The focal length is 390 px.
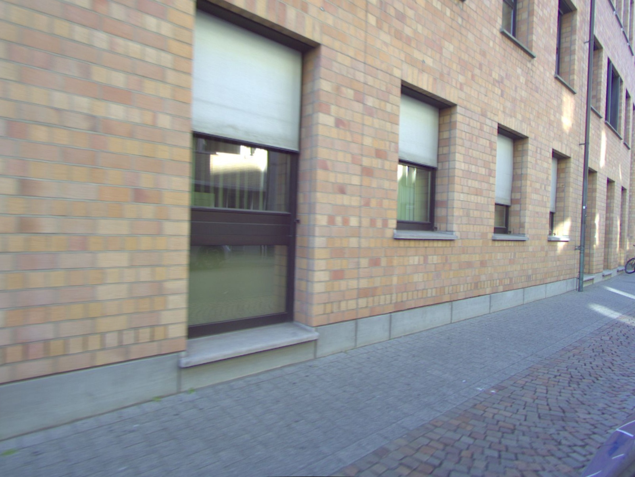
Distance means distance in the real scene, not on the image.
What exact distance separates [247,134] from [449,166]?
3.79 metres

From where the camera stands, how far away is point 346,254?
488 cm

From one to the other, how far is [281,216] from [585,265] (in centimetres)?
996

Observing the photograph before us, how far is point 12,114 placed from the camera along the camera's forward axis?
2658 mm

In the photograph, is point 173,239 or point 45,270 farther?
point 173,239

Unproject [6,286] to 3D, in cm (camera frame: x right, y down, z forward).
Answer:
(-213, 32, 267)

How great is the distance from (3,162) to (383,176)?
4019 mm

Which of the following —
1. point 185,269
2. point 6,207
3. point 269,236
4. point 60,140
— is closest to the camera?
point 6,207

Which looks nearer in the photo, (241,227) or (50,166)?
(50,166)

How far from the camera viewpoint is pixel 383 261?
5.33 metres

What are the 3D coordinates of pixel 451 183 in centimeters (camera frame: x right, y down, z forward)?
(222, -89, 656)

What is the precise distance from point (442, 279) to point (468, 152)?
2139 mm

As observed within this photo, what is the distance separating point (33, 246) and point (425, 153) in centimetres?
538

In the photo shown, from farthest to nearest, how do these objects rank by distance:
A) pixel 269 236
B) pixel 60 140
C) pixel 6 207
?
pixel 269 236 > pixel 60 140 > pixel 6 207

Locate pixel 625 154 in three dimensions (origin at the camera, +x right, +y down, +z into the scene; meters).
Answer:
(12.00, -3.15, 15.49)

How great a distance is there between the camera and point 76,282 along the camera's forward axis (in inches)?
116

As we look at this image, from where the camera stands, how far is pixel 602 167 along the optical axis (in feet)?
41.7

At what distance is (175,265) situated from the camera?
3.45 m

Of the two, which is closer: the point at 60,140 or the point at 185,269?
the point at 60,140

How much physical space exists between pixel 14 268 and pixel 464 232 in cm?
611

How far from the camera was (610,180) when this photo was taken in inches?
581

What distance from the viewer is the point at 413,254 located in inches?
226

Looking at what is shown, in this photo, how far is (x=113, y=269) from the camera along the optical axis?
3.13 m
